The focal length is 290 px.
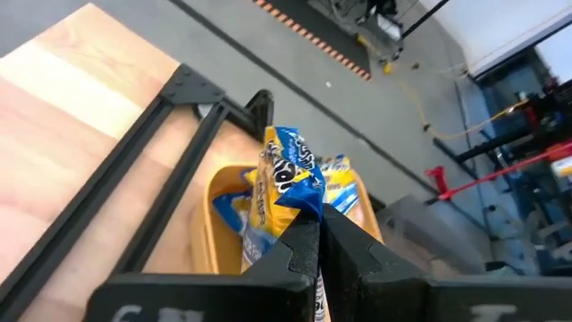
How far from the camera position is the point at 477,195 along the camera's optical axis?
2902 mm

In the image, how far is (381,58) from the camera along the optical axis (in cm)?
288.8

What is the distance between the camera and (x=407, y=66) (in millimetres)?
3212

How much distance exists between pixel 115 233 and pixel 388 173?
2.075 m

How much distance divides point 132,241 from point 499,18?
5.025 meters

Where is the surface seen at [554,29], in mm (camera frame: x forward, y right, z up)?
(3471, 3213, 1622)

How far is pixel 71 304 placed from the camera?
219 mm

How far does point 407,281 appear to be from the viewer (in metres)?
0.040

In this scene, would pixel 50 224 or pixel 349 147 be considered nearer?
pixel 50 224

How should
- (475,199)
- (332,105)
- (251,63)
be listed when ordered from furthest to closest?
1. (475,199)
2. (332,105)
3. (251,63)

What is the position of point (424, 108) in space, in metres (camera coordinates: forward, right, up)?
(3.004, 1.421, 0.579)

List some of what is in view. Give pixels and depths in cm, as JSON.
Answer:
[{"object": "blue-white packet", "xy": [290, 174], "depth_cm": 10.8}]

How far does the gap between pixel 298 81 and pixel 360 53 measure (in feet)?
3.496

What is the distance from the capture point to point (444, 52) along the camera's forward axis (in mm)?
4174

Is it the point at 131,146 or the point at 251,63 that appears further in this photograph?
the point at 251,63

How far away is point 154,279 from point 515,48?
500.9 centimetres

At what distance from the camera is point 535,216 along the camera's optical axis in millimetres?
2692

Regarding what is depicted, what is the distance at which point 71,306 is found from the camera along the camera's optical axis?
218mm
